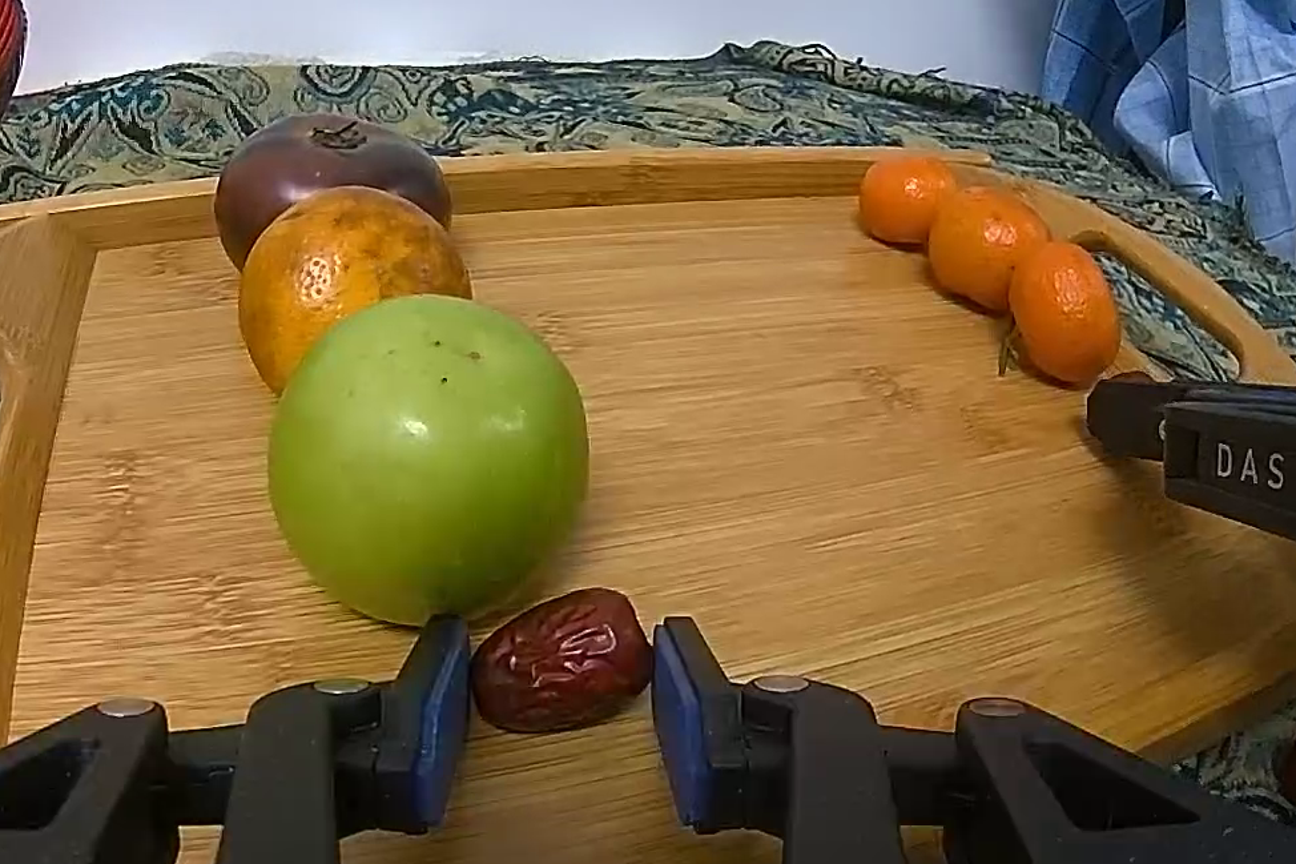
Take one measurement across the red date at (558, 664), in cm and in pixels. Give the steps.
Physical span ≈ 2.3 cm
Opposite edges: (537, 605), (582, 728)
Apparent span = √((582 - 537)² + (728 - 605)²) = 131 px
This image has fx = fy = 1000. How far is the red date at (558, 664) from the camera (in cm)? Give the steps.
Distance from the camera = focal length · physical span / apparent span = 1000 · 2.3 / 131 = 17.6 cm
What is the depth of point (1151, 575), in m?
0.208
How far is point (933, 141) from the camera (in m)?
0.493
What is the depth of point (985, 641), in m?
0.191
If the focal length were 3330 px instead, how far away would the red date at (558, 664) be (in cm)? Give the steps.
Distance from the camera = focal length · physical span / apparent span = 3330 · 2.3 / 131 = 58.5 cm
